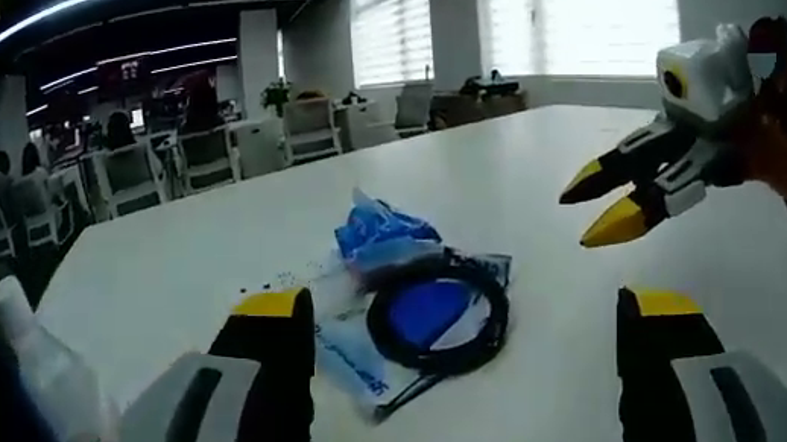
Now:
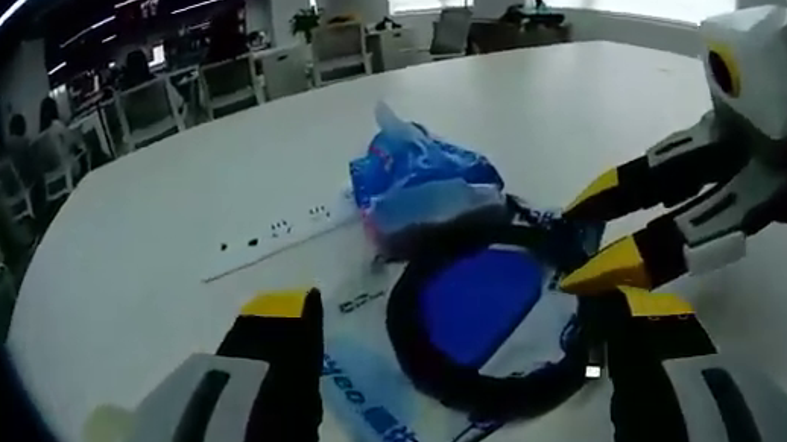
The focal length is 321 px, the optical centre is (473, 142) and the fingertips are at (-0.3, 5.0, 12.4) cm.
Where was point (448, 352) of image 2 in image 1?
[408, 338]
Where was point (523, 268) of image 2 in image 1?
[457, 291]
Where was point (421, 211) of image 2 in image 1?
[388, 257]
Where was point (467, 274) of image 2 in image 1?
[420, 295]
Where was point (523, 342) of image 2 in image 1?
[457, 332]
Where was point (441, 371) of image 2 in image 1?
[403, 349]
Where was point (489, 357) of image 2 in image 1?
[435, 340]
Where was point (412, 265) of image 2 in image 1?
[383, 290]
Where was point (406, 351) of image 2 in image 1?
[380, 338]
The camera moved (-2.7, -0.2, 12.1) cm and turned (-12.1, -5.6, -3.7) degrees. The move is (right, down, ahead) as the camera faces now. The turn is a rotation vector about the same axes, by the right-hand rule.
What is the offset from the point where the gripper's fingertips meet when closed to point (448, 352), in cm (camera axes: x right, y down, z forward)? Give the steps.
In image 1: (408, 338)
Lens distortion: too large to triangulate
Depth ≈ 14.3 cm
Right of the camera ≈ -1.3 cm
Down from the camera ≈ 11.1 cm
From the fingertips = (right, down, depth) − fingertips = (-1.3, 11.1, 14.3) − (-0.3, 5.0, 12.4) = (-1.0, 6.1, 1.9) cm
Between the fingers? no
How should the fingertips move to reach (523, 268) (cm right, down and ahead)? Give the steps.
In image 1: (457, 291)
Lens distortion: too large to triangulate
Depth ≈ 20.4 cm
Right of the camera ≈ 3.4 cm
Down from the camera ≈ 8.5 cm
From the fingertips = (right, down, depth) − fingertips = (3.4, 8.5, 20.4) − (-0.3, 5.0, 12.4) = (3.7, 3.5, 8.0) cm
Between the fingers? no
